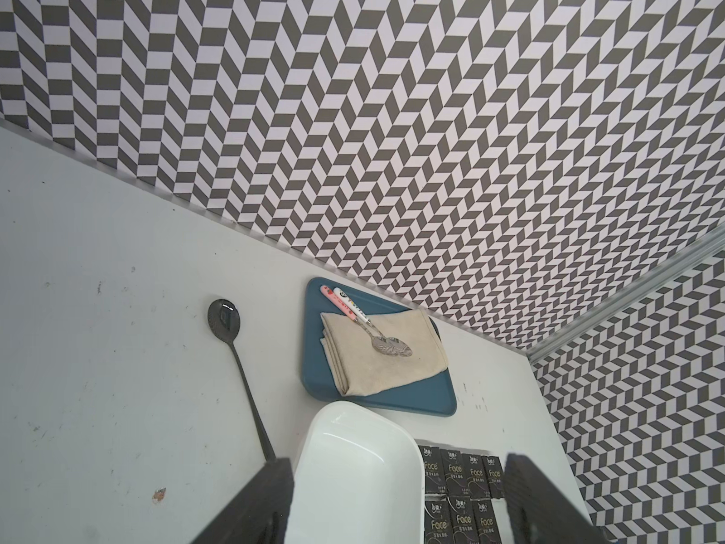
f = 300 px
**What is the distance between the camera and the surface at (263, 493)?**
0.076 meters

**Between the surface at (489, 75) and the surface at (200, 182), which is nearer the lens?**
the surface at (489, 75)

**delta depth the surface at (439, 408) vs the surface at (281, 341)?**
0.083 meters

